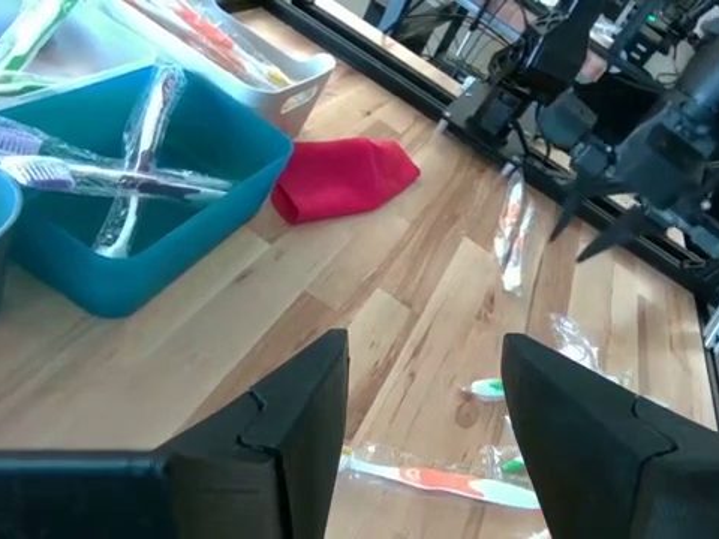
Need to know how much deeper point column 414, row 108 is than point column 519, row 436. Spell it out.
five hundred eighty-two millimetres
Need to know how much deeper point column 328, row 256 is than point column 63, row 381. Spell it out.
one hundred forty-five millimetres
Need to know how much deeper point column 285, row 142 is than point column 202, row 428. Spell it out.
three hundred fourteen millimetres
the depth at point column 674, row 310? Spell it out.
five hundred ninety-five millimetres
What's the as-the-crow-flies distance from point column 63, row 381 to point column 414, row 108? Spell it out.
five hundred fifty-one millimetres
